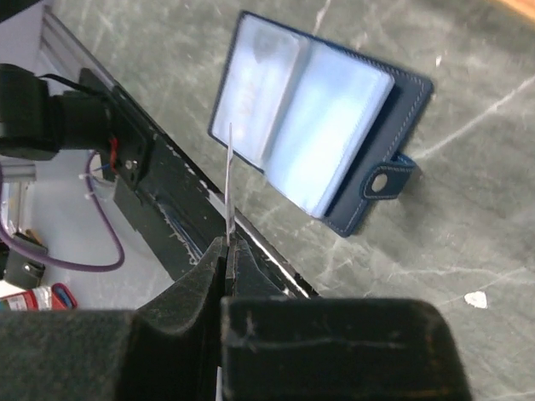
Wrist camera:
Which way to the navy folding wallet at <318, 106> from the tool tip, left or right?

right

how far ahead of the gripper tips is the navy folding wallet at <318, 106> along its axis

0.114 m

